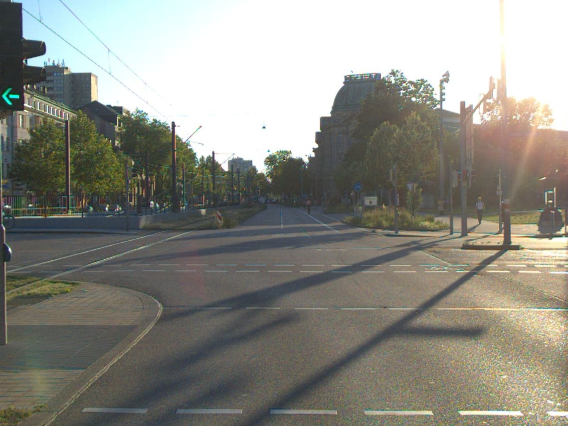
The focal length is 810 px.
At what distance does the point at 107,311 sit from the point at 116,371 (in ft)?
13.4

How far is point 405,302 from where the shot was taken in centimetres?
1258

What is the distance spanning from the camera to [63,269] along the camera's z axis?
1899 centimetres

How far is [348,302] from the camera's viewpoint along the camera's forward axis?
12508mm

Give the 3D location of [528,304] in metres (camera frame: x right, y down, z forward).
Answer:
(3.73, 1.34, 12.25)

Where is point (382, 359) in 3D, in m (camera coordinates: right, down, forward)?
(0.97, 1.38, 7.96)

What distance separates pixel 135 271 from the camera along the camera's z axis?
18.0 m

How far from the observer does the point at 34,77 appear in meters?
8.71

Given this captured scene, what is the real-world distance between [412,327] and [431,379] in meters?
3.01

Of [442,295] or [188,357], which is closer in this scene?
[188,357]

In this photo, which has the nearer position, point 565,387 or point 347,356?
point 565,387

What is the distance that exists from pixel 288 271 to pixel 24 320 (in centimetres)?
824

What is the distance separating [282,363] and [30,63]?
420cm

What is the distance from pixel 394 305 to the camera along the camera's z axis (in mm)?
12272

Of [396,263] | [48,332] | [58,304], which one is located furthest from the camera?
[396,263]

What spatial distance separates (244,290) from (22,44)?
668 cm

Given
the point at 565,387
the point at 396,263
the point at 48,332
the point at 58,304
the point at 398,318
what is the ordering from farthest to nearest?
the point at 396,263
the point at 58,304
the point at 398,318
the point at 48,332
the point at 565,387

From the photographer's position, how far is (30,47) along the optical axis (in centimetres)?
859

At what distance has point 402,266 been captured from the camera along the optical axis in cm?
1916

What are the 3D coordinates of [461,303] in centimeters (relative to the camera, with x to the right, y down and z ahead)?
(275, 133, 1245)

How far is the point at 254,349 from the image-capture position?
864cm

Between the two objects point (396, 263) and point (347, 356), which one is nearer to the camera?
point (347, 356)

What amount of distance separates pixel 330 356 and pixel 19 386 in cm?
298
